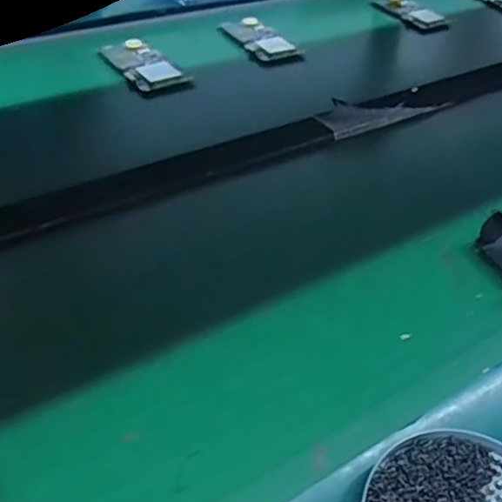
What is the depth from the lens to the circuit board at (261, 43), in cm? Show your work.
Opposite edges: (219, 26), (303, 57)
Actual size parallel to the image plane ≈ 11.6 cm
Size in pixels = √((303 − 219)² + (57 − 26)²) = 90 px
Focal length ≈ 600 px
Depth = focal length × actual size ÷ size in pixels = 600 × 11.6 ÷ 90 = 77.3 cm
